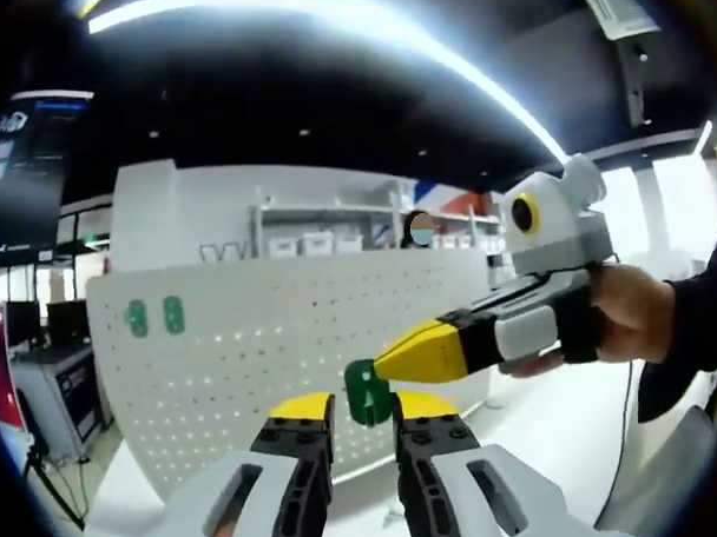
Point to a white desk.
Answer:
(556, 423)

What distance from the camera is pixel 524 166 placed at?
11.712 feet

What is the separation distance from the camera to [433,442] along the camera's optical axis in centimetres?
6.2

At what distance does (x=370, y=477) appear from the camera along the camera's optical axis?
30.7cm

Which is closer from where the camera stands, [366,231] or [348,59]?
[348,59]

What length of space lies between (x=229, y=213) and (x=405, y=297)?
266.4cm

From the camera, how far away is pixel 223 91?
152.1 cm

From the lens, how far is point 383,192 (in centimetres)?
302.7

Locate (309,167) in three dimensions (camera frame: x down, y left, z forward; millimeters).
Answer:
(-1271, 615, 2942)

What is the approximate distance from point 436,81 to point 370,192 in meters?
1.787

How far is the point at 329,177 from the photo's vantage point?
305.8 cm

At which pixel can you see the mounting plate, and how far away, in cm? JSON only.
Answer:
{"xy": [261, 340], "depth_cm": 28.0}

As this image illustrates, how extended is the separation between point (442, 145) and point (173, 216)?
337.6cm

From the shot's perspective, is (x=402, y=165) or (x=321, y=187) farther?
(x=402, y=165)

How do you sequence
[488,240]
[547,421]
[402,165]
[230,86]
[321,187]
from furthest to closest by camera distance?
[488,240] > [402,165] > [321,187] > [230,86] > [547,421]

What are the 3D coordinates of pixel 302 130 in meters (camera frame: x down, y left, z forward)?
(-1.459, 0.588, 2.308)

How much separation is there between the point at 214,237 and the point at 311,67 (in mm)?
1960

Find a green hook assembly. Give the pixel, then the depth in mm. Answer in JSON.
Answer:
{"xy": [366, 391], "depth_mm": 117}

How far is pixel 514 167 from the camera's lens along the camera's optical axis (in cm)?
361.2

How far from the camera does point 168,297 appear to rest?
0.229 meters
